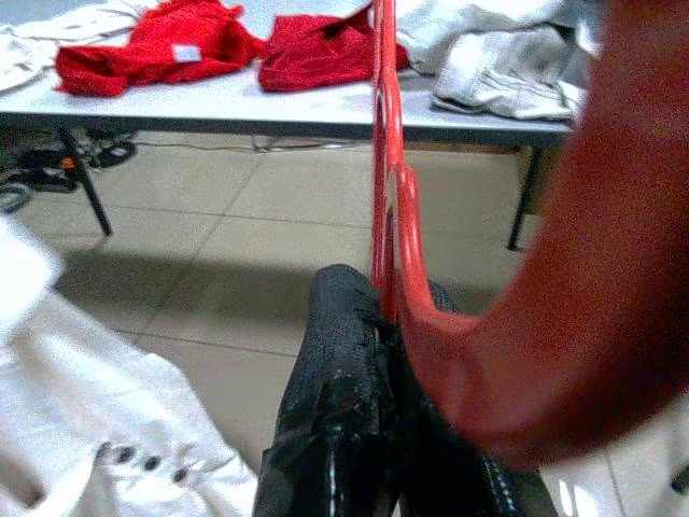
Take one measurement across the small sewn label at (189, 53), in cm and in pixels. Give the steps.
Actual size ≈ 3.1 cm
Edge pixels: (173, 53), (200, 53)
Apparent size = 200 - 173 = 27 px
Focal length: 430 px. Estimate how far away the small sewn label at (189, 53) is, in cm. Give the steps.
Depth = focal length · actual size / apparent size = 430 · 3.1 / 27 = 49.4 cm
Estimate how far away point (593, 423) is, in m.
0.049
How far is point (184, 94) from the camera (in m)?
0.504
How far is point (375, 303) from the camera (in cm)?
7.8
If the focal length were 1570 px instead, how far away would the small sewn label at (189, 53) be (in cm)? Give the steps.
Depth = focal length · actual size / apparent size = 1570 · 3.1 / 27 = 180.3 cm
